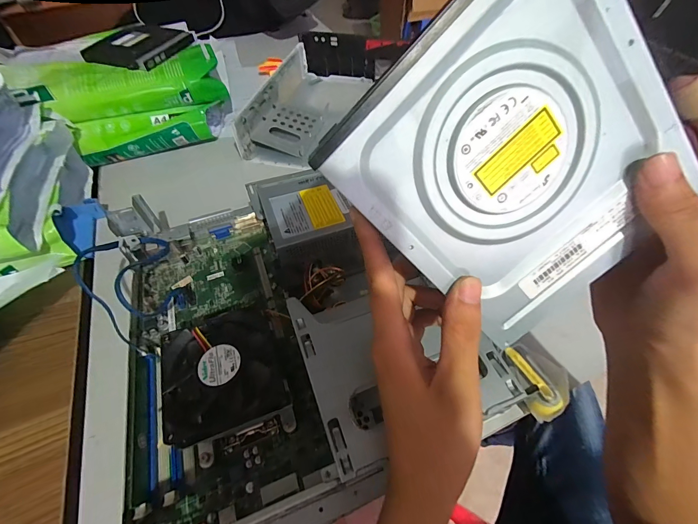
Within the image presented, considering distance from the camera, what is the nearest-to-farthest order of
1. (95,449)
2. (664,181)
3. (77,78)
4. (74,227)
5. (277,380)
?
(664,181) → (277,380) → (95,449) → (74,227) → (77,78)

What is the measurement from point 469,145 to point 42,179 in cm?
60.5

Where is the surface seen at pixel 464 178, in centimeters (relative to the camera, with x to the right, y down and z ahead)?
(5.8, -4.2, 15.8)

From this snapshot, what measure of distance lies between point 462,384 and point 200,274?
1.151 feet

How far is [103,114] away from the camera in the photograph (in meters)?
0.527

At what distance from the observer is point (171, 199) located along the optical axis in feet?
2.135

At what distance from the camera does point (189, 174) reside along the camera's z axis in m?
0.679

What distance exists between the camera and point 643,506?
9.09 inches

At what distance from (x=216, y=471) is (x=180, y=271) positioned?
24.1cm

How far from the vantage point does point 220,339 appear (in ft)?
0.903

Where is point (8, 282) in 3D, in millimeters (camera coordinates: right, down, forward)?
(-421, 26, 389)

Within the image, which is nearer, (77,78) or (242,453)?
(242,453)

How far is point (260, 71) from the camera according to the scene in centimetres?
75.5

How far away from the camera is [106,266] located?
1.434ft

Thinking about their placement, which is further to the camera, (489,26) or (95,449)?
(95,449)

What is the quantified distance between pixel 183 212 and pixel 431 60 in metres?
0.663

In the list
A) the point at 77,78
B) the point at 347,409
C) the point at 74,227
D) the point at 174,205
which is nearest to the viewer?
the point at 347,409

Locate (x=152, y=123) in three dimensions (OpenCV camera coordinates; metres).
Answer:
(-0.347, -0.244, 0.555)

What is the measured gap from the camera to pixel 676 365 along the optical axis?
186 mm

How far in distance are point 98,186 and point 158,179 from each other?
0.108 metres

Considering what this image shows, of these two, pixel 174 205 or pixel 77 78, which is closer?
pixel 77 78

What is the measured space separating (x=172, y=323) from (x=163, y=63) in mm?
463

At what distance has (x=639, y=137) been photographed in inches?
6.40
